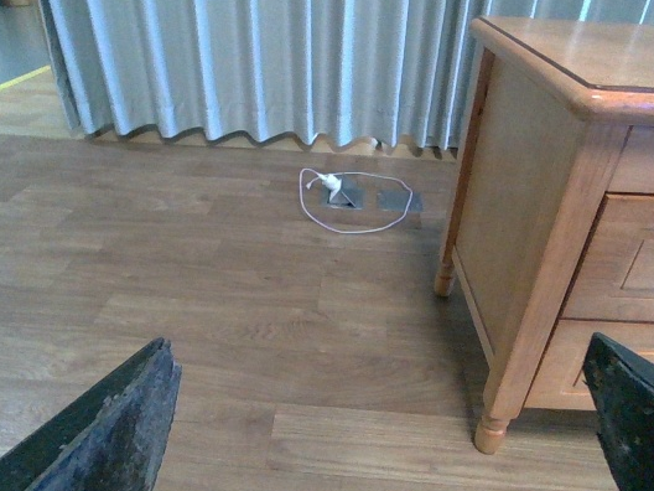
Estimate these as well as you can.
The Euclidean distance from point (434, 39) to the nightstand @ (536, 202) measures 112 cm.
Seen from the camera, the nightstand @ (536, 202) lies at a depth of 52 cm.
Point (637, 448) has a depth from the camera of 8 cm.
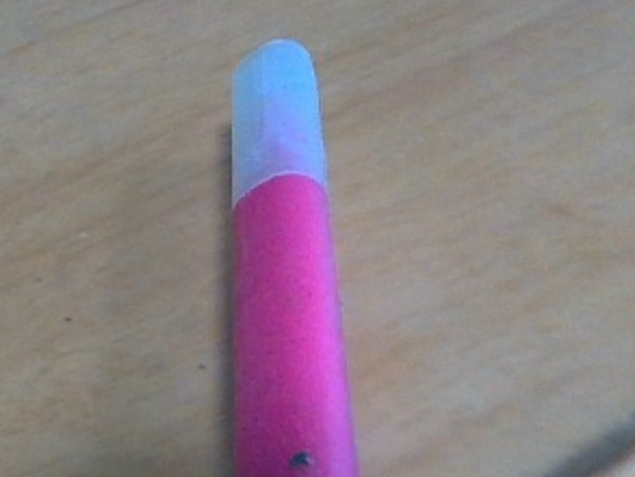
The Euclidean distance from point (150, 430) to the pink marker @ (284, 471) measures 4 cm.
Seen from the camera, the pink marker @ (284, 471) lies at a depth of 9 cm.
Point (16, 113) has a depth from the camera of 18 cm.
